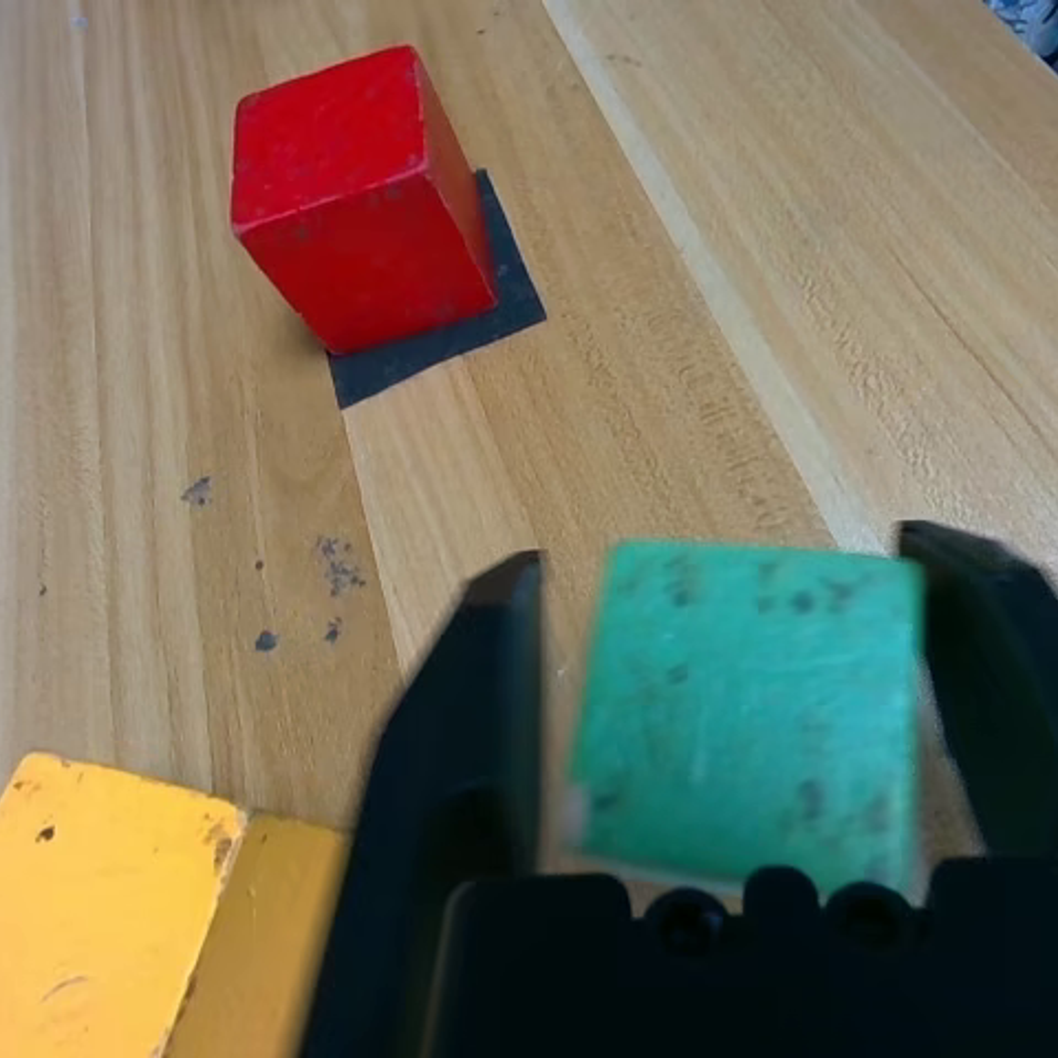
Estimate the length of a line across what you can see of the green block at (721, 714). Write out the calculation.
Physical span ≈ 3.8 cm
Endpoints: (580, 706), (914, 725)
Apparent span = √((914 − 580)² + (725 − 706)²) = 335 px
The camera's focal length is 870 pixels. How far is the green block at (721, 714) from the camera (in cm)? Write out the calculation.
Depth = focal length × physical span / apparent span = 870 × 3.8 / 335 = 9.9 cm
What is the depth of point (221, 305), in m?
0.209
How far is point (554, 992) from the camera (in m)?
0.057
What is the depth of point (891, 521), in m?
0.148
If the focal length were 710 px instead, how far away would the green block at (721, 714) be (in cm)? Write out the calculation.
Depth = focal length × physical span / apparent span = 710 × 3.8 / 335 = 8.1 cm
